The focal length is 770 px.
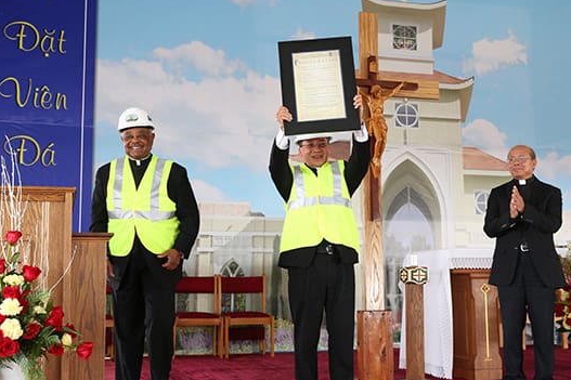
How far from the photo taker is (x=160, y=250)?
396cm

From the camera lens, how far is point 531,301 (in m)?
4.38

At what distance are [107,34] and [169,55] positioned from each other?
62 cm

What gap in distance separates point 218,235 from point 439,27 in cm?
338

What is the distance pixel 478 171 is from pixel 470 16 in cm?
175

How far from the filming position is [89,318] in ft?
10.9

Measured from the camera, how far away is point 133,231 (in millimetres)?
3944

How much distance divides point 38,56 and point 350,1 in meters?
3.29

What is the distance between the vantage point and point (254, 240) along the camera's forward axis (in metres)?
7.73

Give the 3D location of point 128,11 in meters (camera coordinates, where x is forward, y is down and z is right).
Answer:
(7.59, -1.74, -1.52)

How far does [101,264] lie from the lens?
11.0 feet

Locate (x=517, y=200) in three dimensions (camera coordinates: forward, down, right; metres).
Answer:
(4.30, 0.06, 1.31)

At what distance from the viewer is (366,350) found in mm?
4637

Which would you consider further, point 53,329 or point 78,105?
point 78,105

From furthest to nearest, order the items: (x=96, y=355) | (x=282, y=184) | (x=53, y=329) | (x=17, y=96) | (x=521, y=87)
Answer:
1. (x=521, y=87)
2. (x=17, y=96)
3. (x=282, y=184)
4. (x=96, y=355)
5. (x=53, y=329)

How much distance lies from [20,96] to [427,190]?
14.0 ft

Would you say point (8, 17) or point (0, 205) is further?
point (8, 17)

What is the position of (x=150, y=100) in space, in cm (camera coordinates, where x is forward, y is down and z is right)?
(757, -87, -131)

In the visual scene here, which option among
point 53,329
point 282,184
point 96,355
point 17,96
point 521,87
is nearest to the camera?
point 53,329

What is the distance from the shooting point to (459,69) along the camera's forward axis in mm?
8486

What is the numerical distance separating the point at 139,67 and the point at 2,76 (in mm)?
1246

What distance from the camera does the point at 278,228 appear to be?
7.82 m
